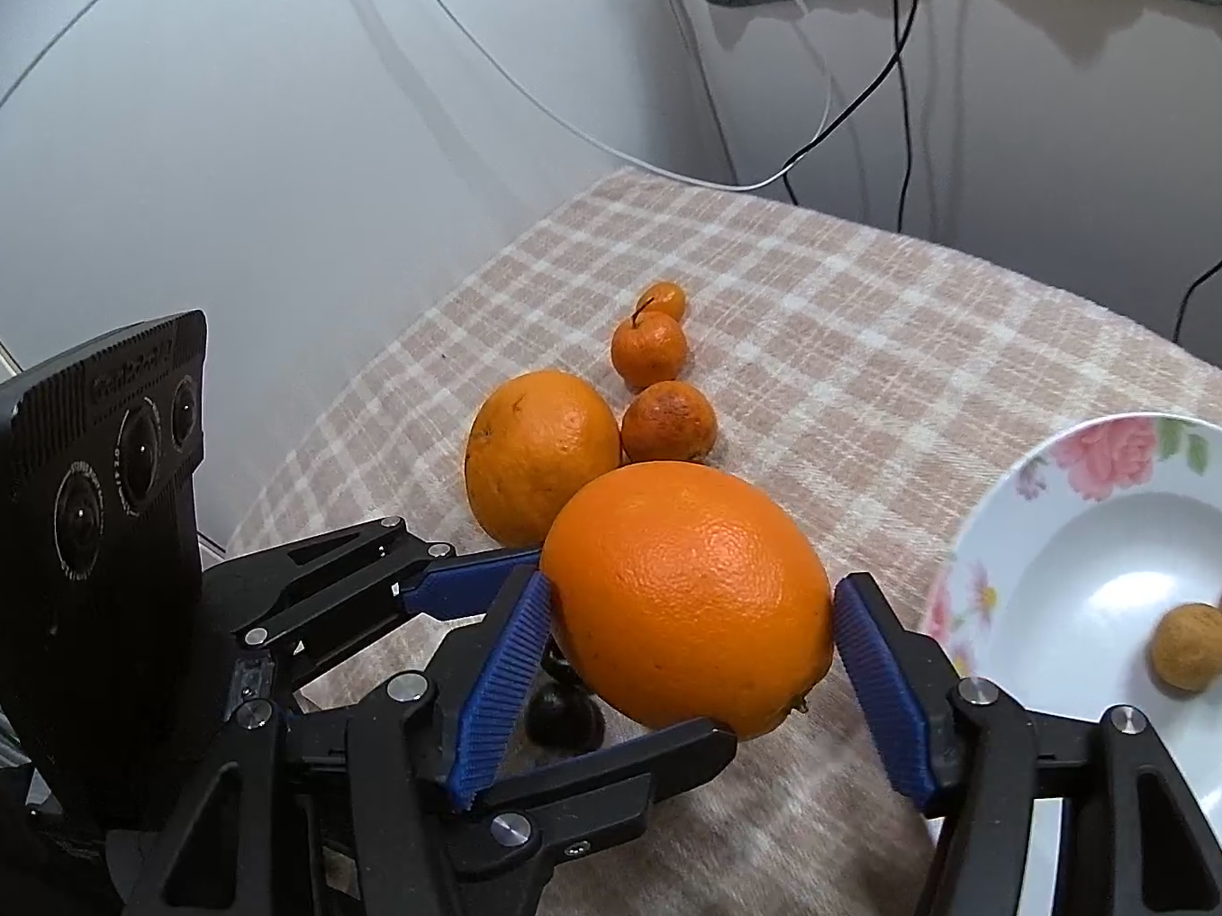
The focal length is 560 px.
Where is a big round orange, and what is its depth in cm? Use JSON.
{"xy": [690, 591], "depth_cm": 10.5}
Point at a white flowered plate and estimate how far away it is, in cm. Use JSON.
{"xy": [1130, 517], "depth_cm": 14.4}
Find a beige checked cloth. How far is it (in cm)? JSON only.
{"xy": [874, 375], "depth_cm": 23.5}
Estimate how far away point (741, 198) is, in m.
0.356
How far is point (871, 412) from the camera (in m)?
0.224
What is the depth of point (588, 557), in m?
0.114
